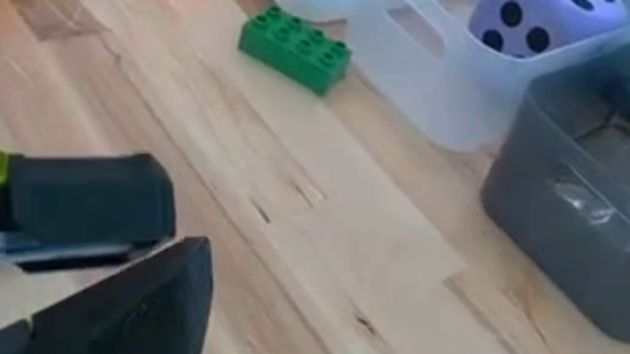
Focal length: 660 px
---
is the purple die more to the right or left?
Right.
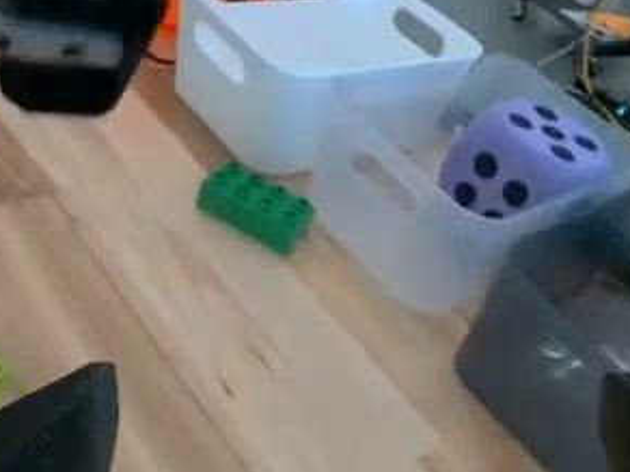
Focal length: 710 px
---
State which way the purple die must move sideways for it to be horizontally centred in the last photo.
Left.
